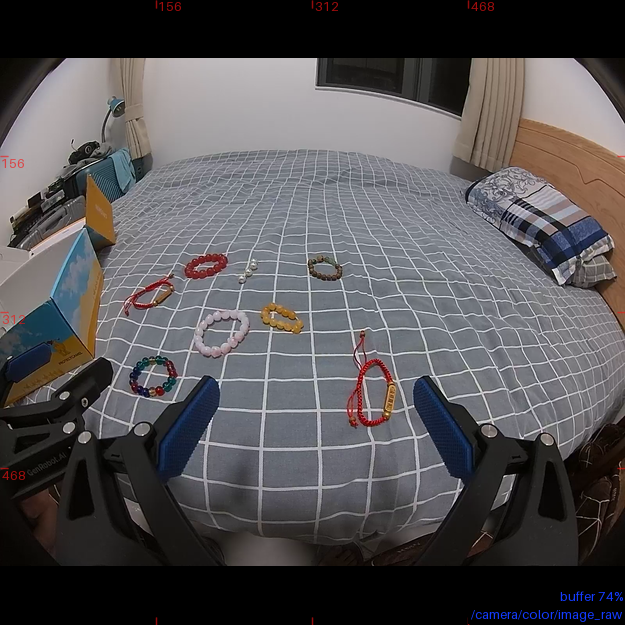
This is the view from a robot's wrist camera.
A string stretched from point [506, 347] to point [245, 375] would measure 36.5 cm.
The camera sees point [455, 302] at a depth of 35.2 cm.
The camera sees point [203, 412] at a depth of 8.8 cm.
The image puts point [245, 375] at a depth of 23.8 cm.
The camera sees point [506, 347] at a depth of 28.3 cm.
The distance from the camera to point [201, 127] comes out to 87.1 cm.
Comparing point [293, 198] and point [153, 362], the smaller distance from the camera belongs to point [153, 362].
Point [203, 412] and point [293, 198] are 70.5 cm apart.
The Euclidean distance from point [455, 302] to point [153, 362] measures 44.7 cm.
